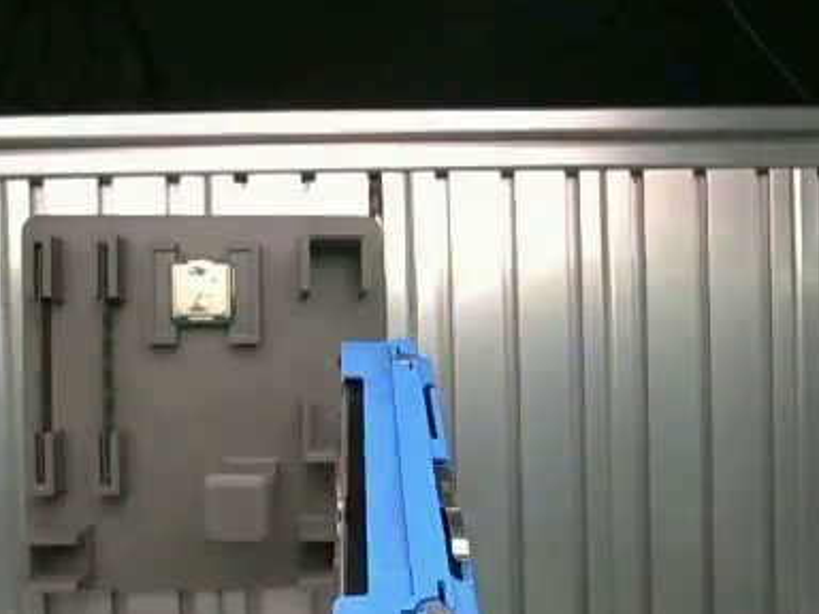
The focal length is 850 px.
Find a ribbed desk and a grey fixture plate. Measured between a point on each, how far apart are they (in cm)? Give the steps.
Ribbed desk: pixel (743, 499), depth ~ 52.0 cm
Grey fixture plate: pixel (197, 401), depth ~ 49.2 cm
Offset in the image plane ~ 33.8 cm
Depth offset = 52.0 - 49.2 = 2.8 cm
Distance = sqrt(offset in the image plane**2 + depth offset**2) = sqrt(33.8**2 + 2.8**2) = 33.9 cm
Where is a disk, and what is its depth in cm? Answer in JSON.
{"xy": [397, 563], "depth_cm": 15.3}
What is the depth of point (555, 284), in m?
0.511
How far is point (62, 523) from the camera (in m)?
0.482
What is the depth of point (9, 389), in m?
0.495
